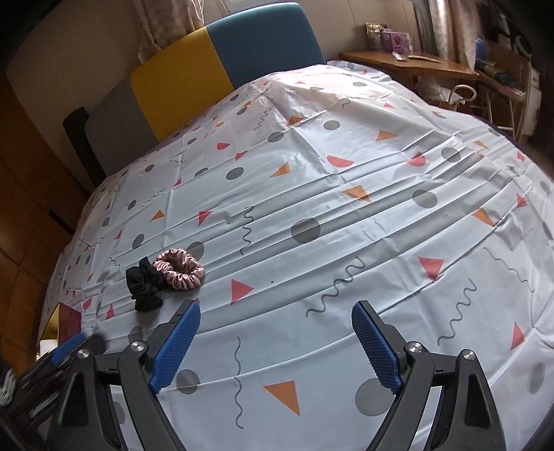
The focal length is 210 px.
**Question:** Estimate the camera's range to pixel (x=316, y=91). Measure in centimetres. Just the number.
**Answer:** 36

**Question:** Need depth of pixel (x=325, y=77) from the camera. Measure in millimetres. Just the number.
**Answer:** 404

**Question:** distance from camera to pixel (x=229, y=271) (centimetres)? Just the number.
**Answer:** 22

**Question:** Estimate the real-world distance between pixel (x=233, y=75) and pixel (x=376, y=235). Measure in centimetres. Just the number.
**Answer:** 78

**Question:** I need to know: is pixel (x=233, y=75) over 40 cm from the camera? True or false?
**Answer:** True

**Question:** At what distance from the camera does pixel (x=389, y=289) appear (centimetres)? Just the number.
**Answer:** 16

